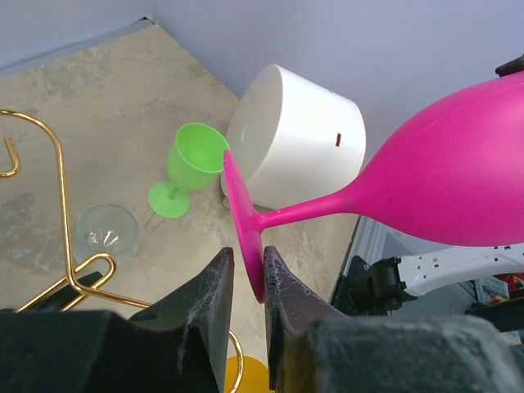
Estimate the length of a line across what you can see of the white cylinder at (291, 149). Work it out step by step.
True size ≈ 22.5 cm
Edge pixels: (265, 206), (322, 87)
Size in the image = √((322 - 265)² + (206 - 87)²) = 132 px
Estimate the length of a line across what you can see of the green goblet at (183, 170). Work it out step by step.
True size ≈ 6.7 cm
Edge pixels: (167, 162), (210, 183)
Size in the image = √((210 - 167)² + (183 - 162)²) = 48 px
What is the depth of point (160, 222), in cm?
54.2
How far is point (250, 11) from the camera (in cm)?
70.6
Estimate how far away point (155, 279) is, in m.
0.495
